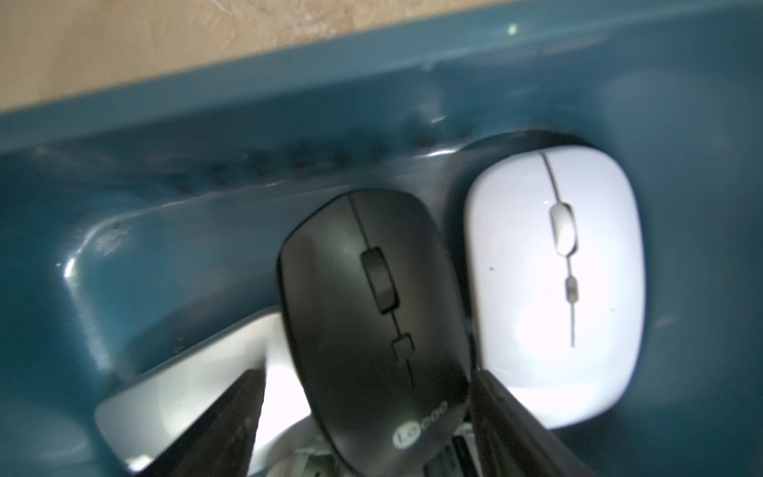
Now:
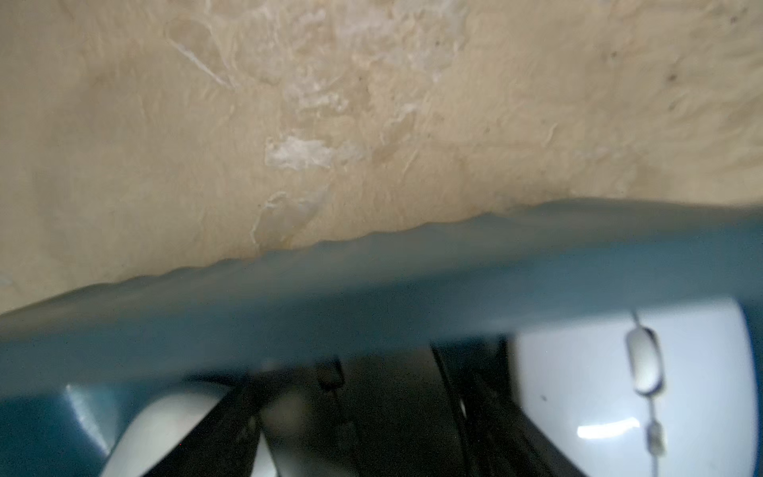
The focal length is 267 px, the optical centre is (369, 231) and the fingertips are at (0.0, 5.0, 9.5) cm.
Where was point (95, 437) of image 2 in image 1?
[97, 351]
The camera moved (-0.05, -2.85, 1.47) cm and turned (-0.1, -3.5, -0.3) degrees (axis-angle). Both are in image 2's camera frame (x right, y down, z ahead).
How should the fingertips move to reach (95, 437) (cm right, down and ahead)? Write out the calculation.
Same point in image 1: (97, 351)
Lens distortion: small
Without the rotation = (97, 351) rotated by (0.1, 3.5, 0.3) degrees = (128, 342)
Shift in y = 342 - 437 = -95 px
Pixels from centre = 342 - 231 = 111 px
Depth = (focal length * move down - pixels from centre * move ahead) / shift = (267 * (-2.85) - 111 * 1.47) / (-95) = (-760.95 - 163.17) / (-95) = -924.12 / (-95) = 9.7 cm
Right of the camera ~ -10.0 cm
Down from the camera ~ 7.1 cm
From the fingertips = (right, down, depth) - fingertips = (-10.0, 7.1, 9.7) - (0.0, 5.0, 9.5) = (-10.0, 2.1, 0.2) cm
Between the fingers? no
